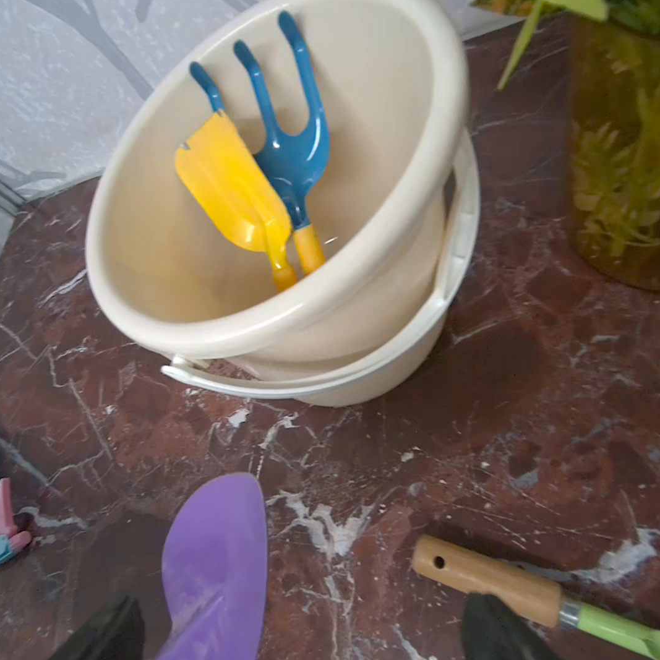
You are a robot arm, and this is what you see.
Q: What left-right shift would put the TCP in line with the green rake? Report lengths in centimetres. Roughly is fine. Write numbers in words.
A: right: seventeen centimetres
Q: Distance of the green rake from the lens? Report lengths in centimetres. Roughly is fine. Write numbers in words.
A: twenty-two centimetres
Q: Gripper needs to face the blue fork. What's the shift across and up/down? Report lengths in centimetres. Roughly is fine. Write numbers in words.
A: left: one centimetre, up: nine centimetres
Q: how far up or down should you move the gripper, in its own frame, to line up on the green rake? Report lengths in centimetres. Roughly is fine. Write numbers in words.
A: down: twelve centimetres
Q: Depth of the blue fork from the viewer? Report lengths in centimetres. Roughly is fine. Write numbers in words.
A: twenty-eight centimetres
